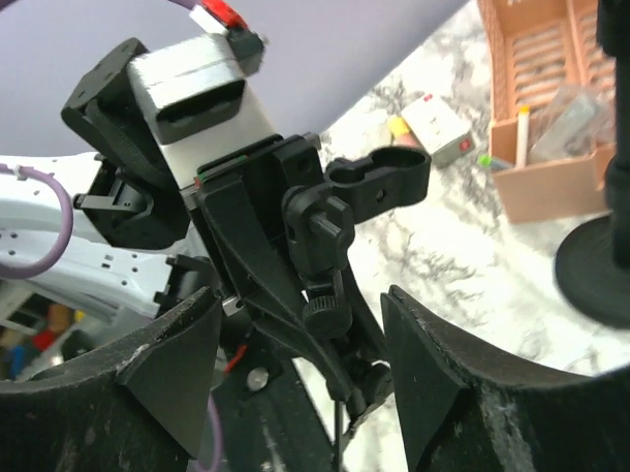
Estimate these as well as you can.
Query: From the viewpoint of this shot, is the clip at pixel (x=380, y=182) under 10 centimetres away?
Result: No
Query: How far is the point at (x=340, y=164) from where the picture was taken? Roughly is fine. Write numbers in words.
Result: Eighteen centimetres
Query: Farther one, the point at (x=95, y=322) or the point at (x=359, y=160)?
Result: The point at (x=95, y=322)
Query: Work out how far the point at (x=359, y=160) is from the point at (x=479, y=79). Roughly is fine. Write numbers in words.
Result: Forty-eight centimetres
